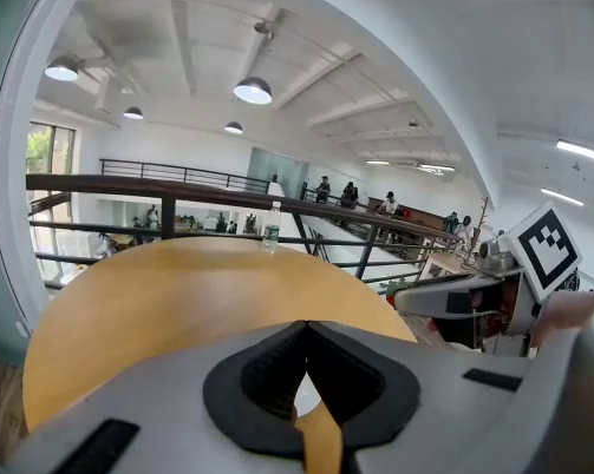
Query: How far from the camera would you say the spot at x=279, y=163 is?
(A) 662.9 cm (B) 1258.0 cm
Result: (A) 662.9 cm
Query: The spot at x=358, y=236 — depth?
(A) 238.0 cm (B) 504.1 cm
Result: (B) 504.1 cm
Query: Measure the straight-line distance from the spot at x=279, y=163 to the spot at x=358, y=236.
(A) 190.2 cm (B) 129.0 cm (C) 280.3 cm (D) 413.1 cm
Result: (D) 413.1 cm
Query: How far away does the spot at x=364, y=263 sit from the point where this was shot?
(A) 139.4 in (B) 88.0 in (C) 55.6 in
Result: (C) 55.6 in
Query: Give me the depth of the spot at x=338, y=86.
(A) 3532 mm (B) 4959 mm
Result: (A) 3532 mm
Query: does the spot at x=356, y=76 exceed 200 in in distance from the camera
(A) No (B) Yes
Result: (A) No
